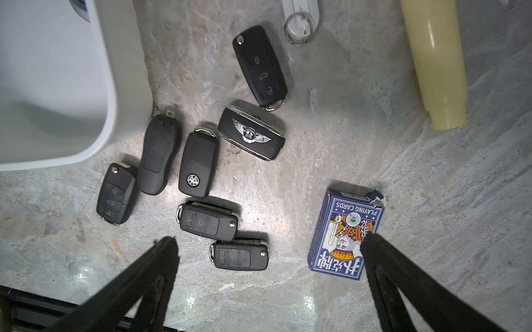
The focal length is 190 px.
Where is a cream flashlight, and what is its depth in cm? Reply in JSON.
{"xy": [434, 63], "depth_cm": 17.2}
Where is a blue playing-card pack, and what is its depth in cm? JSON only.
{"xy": [345, 232], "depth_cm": 20.5}
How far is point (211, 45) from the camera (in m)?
0.191
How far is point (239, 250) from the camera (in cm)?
21.1
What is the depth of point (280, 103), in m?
0.197
